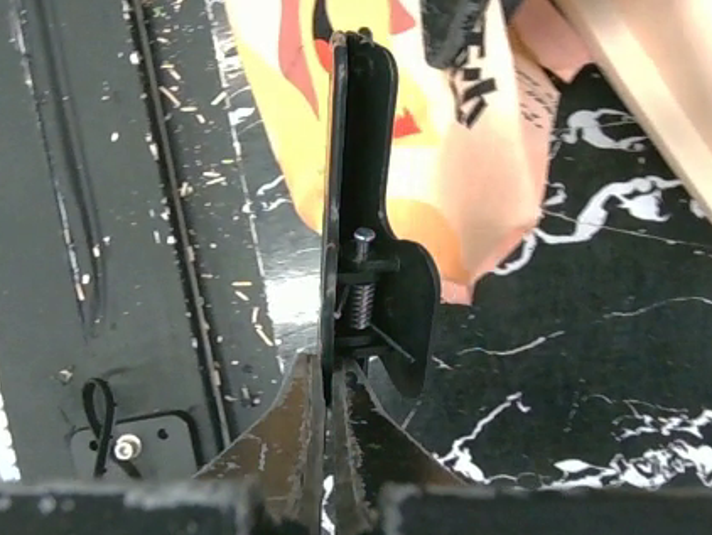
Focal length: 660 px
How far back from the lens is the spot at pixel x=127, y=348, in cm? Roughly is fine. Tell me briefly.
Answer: From where the picture was taken, the spot at pixel x=127, y=348 is about 36 cm away.
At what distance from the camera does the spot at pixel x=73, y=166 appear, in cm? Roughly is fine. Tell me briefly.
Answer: From the lens, the spot at pixel x=73, y=166 is about 36 cm away.
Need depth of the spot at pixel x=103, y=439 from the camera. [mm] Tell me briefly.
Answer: Relative to the camera, the spot at pixel x=103, y=439 sits at a depth of 354 mm.
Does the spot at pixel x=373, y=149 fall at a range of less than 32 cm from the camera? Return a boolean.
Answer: true
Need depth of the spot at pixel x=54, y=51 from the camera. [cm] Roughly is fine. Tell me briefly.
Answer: The depth of the spot at pixel x=54, y=51 is 36 cm.
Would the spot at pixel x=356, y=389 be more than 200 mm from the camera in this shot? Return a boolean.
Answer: false
